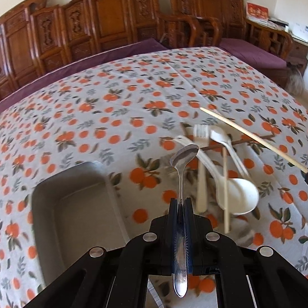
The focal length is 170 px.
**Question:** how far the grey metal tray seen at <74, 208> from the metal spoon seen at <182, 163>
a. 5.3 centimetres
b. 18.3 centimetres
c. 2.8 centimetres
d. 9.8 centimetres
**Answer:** b.

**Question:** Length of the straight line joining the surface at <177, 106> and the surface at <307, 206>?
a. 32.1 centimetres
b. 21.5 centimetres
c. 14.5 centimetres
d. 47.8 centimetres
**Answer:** a.

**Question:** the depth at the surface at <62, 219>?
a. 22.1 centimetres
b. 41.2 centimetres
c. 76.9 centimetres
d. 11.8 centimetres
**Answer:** a.

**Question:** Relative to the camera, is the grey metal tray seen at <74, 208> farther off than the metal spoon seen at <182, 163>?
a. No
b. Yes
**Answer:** b.

